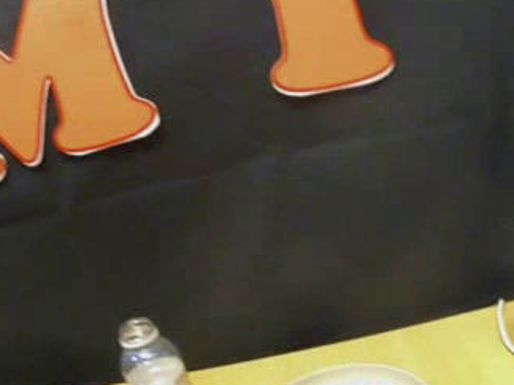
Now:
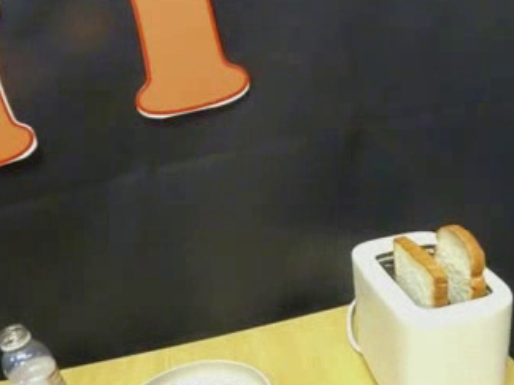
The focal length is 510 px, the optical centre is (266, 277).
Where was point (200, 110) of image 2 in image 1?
[342, 88]
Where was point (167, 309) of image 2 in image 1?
[298, 309]
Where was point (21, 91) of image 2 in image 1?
[141, 63]
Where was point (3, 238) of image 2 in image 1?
[117, 227]
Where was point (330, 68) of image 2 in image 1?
[475, 49]
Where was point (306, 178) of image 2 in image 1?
[455, 165]
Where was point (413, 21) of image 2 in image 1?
out of view
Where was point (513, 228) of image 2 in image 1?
out of view
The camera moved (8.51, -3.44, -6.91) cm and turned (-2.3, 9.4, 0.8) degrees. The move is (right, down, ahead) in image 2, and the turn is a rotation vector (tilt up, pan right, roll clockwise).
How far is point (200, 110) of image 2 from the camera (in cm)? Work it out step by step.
Match in image 1: (342, 88)
Lens distortion: too large to triangulate
Depth by eye ≈ 67.1 cm
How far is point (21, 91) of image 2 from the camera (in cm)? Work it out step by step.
Match in image 1: (141, 63)
Lens distortion: too large to triangulate
Depth by eye ≈ 61.7 cm
